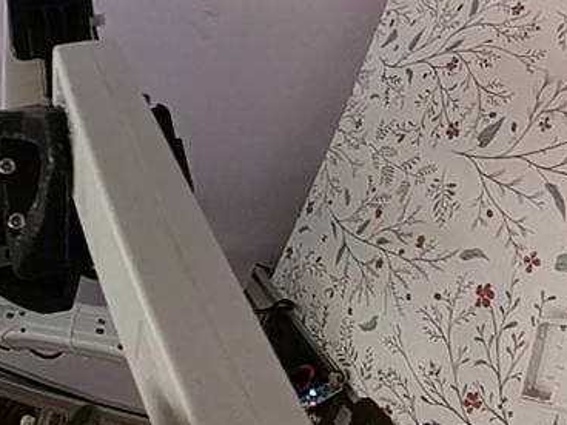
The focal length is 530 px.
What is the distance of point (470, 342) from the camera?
36.4 cm

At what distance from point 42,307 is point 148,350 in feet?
0.900

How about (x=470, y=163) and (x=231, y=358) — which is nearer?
(x=231, y=358)

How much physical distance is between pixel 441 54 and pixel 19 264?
18.05 inches

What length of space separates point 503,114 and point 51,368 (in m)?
0.665

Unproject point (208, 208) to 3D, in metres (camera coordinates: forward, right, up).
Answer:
(0.707, -0.101, 0.005)

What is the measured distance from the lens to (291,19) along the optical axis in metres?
0.673

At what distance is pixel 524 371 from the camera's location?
0.307 m

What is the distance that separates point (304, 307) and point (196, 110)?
285mm

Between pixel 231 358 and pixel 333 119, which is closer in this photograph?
pixel 231 358

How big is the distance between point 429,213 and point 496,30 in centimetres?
17.9

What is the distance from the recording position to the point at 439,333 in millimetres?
395

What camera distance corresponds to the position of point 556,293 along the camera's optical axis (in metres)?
0.310

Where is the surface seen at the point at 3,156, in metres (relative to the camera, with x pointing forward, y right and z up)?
(0.175, -0.103, 0.019)

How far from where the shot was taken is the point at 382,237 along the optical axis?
1.665 feet

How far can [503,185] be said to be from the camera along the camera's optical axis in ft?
1.265

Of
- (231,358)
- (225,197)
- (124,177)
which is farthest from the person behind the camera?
(225,197)

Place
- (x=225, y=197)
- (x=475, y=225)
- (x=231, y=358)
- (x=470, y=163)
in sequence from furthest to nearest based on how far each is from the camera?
(x=225, y=197) > (x=470, y=163) > (x=475, y=225) > (x=231, y=358)

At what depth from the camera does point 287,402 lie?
84 millimetres

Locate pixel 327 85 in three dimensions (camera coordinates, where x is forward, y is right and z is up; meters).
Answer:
(0.713, 0.062, 0.174)

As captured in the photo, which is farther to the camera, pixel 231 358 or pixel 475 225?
pixel 475 225

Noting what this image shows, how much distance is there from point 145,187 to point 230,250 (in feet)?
2.073

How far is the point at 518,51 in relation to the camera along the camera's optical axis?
40.6 cm
